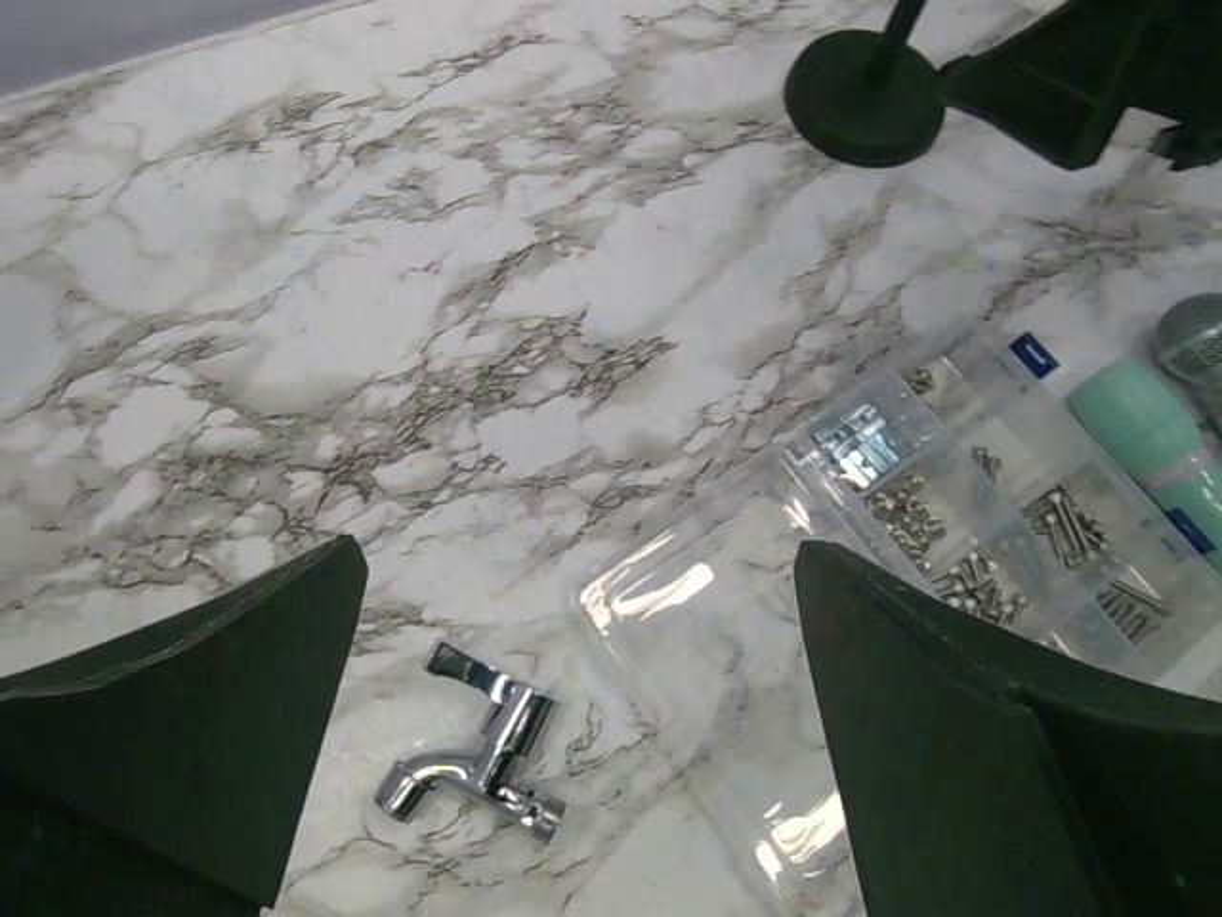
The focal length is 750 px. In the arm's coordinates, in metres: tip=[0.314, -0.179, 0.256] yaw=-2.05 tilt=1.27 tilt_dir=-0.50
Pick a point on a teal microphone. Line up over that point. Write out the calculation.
Teal microphone: at (1127, 405)
Where the gripper would land: (570, 689)
Offset right in the picture ≈ 0.299 m
Offset up in the picture ≈ 0.145 m
Picture right, in the arm's axes = (cos(yaw), sin(yaw)) = (cos(-2.05), sin(-2.05)) = (-0.461, -0.887)
Picture up, in the arm's axes = (-sin(yaw), cos(yaw)) = (0.887, -0.461)
Move = offset right * picture right + offset up * picture up = 0.299 * (-0.461, -0.887) + 0.145 * (0.887, -0.461) = (-0.009, -0.332) m
New position = tip + move = (0.314, -0.179) + (-0.009, -0.332) = (0.305, -0.511) m
Distance to move = sqrt((-0.009)^2 + (-0.332)^2) = 0.332 m
Lined up already (within 0.02 m)? 0.332 >= 0.02, so no
